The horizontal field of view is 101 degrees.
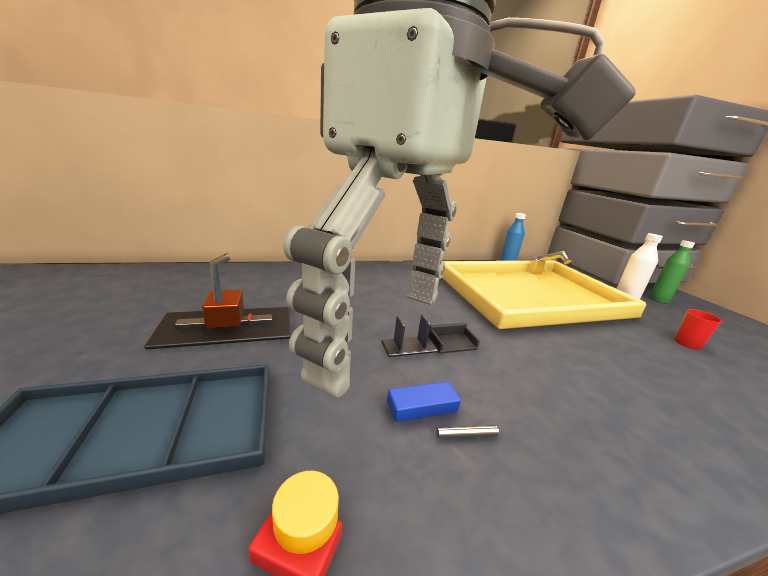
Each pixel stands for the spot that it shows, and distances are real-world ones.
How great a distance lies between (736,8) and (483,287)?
4.471ft

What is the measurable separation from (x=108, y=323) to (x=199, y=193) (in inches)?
18.39

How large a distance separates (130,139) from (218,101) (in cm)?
67.8

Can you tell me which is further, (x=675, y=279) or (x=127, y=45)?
(x=127, y=45)

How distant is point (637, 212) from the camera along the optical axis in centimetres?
108.4

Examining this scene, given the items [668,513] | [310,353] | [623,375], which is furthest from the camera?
[623,375]

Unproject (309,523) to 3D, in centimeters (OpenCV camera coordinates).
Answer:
(-7.6, 23.9, 31.9)

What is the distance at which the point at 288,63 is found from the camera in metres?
1.416

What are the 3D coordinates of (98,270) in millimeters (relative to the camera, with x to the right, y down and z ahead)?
(-846, -52, 929)

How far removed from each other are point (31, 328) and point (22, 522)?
0.488 meters

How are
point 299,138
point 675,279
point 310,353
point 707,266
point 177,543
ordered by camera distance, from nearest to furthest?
point 310,353, point 177,543, point 299,138, point 675,279, point 707,266

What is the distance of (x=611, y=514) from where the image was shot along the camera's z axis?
0.416 meters

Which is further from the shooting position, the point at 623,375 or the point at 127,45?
the point at 127,45

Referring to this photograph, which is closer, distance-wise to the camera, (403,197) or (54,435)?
(54,435)

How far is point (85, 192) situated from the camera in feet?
2.941

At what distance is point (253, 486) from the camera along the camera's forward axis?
0.406 metres

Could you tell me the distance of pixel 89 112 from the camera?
2.716ft

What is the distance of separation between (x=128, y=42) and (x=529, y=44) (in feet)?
5.925

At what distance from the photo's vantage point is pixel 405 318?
842 millimetres

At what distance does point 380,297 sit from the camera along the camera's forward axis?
3.096 ft

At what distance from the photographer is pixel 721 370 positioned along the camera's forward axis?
29.81 inches

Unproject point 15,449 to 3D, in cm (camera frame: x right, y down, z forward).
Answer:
(-48.4, 21.2, 41.2)

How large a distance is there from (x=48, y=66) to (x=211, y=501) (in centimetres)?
176.8
